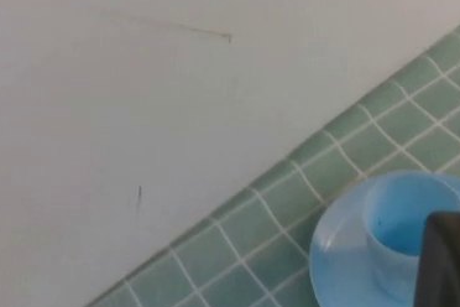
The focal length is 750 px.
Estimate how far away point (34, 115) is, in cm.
50.2
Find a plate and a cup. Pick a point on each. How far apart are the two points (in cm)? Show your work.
Plate: pixel (338, 277), depth ≈ 63.1 cm
Cup: pixel (397, 218), depth ≈ 61.4 cm
Offset in the image plane ≈ 6.9 cm
Depth offset = 63.1 − 61.4 = 1.7 cm
Total distance = √(offset in the image plane² + depth offset²) = √(6.9² + 1.7²) = 7.1 cm
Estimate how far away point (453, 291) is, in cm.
9.5
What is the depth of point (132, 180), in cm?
59.9
